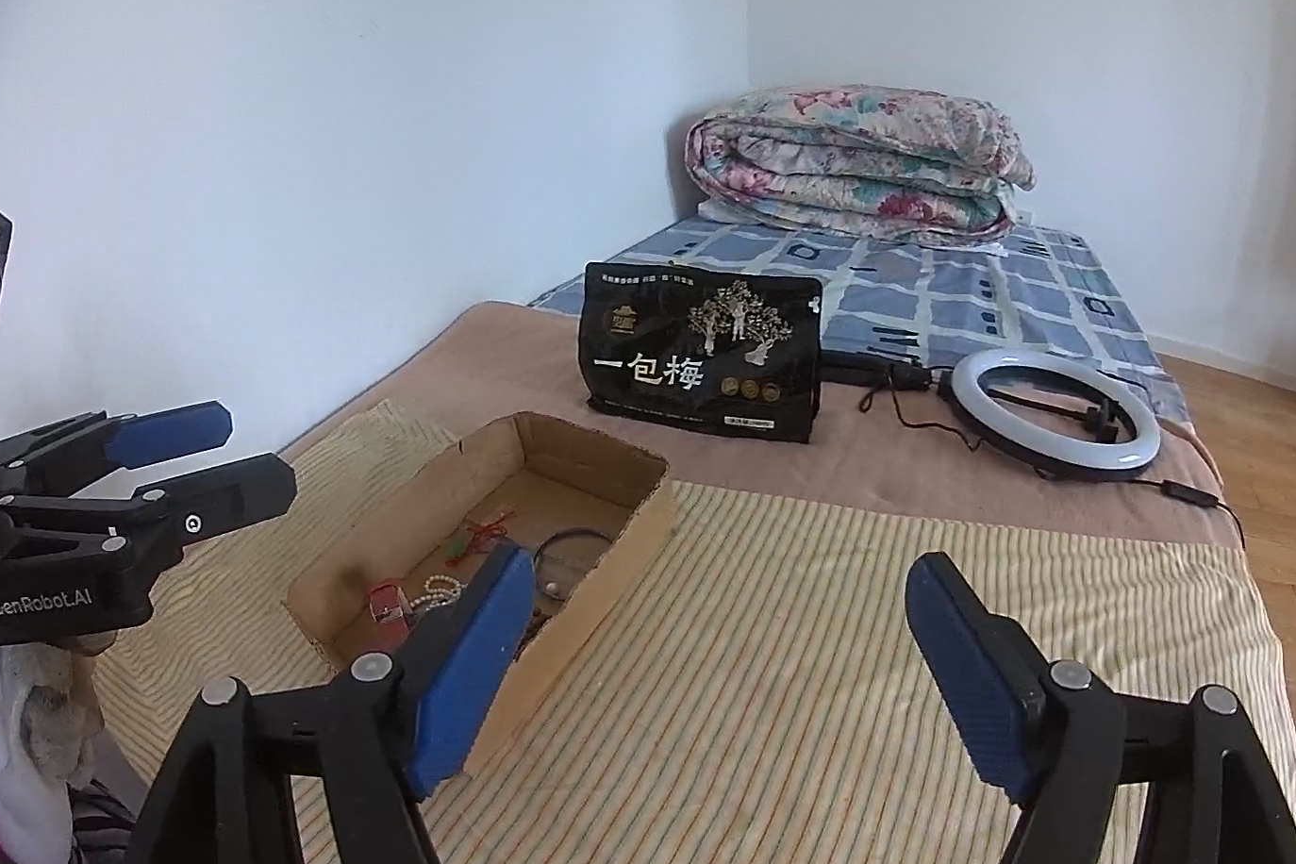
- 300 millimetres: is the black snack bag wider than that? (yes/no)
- No
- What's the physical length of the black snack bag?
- 234 millimetres
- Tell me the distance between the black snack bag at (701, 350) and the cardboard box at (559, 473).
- 174 millimetres
